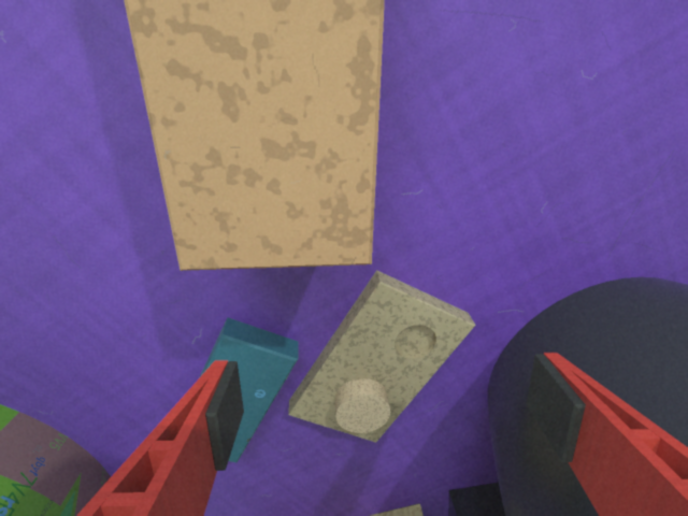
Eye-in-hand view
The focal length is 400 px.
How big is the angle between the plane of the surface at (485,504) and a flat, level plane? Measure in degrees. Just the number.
90
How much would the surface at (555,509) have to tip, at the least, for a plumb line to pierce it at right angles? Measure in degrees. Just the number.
84
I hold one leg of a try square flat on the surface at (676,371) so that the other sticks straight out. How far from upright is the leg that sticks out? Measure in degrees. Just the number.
81
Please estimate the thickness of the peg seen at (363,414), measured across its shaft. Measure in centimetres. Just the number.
2
